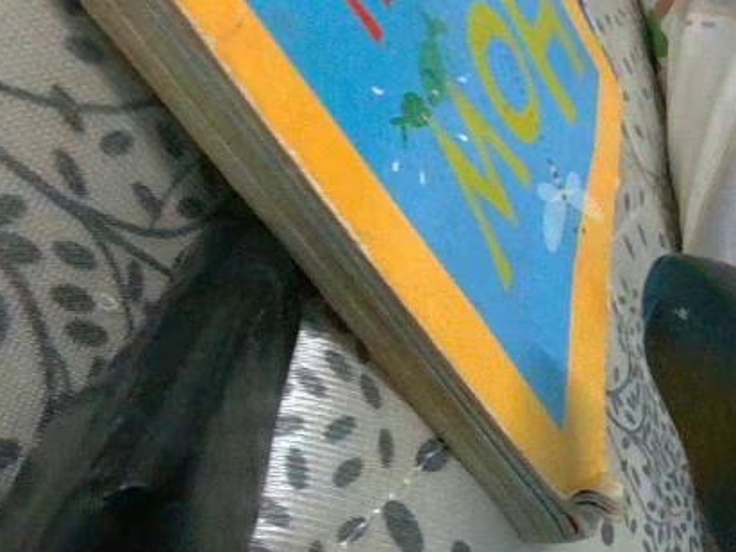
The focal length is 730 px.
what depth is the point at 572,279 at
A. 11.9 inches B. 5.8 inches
B. 5.8 inches
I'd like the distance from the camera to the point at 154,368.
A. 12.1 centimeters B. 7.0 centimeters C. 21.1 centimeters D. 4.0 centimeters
B. 7.0 centimeters
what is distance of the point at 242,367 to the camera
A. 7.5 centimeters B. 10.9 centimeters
A. 7.5 centimeters
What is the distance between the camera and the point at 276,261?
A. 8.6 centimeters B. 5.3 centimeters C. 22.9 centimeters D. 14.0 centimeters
A. 8.6 centimeters
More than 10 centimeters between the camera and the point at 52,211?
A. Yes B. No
B. No
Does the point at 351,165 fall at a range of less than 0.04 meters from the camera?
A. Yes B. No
B. No
